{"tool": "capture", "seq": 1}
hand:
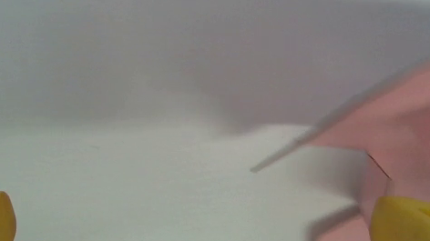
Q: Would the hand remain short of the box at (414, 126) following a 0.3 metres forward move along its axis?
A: No
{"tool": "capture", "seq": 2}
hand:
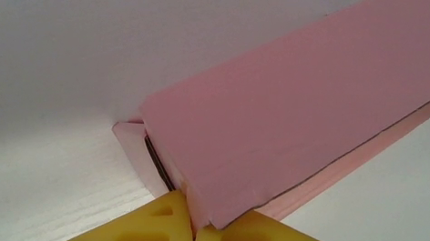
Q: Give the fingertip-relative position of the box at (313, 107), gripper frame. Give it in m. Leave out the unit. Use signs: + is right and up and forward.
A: (0.026, 0.030, 0.004)
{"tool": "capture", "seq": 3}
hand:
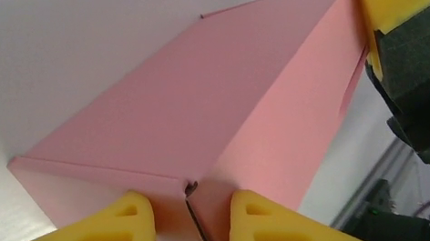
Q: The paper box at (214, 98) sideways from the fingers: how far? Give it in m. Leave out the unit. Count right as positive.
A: 0.004
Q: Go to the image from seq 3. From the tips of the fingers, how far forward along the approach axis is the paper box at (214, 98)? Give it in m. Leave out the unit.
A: 0.030
